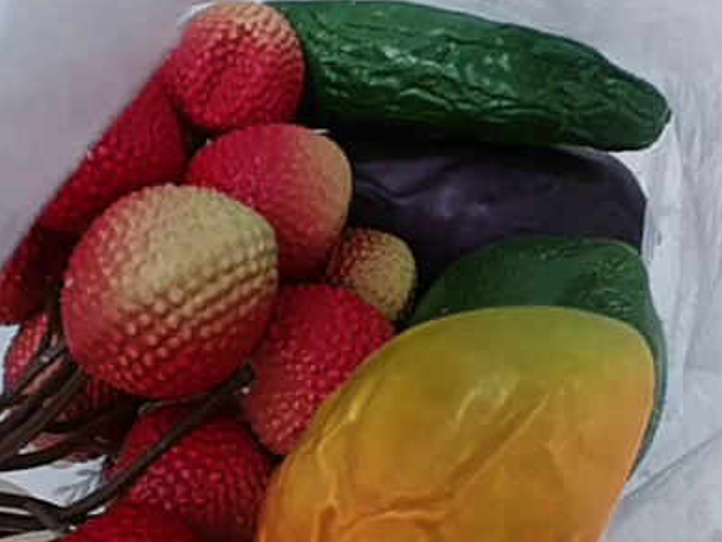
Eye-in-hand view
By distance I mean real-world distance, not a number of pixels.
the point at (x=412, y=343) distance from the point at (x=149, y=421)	5.8 centimetres
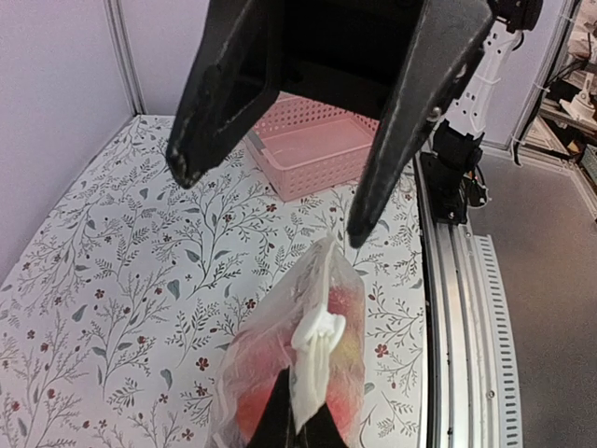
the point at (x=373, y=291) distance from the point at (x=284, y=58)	37.2 centimetres
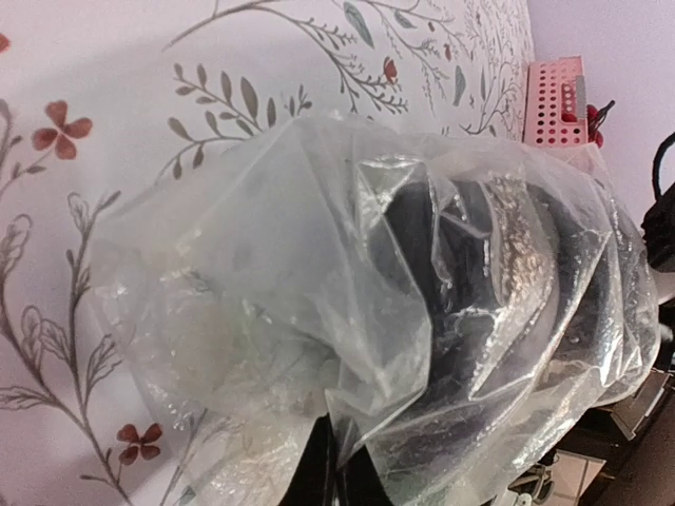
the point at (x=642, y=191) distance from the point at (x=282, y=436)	78.3 centimetres
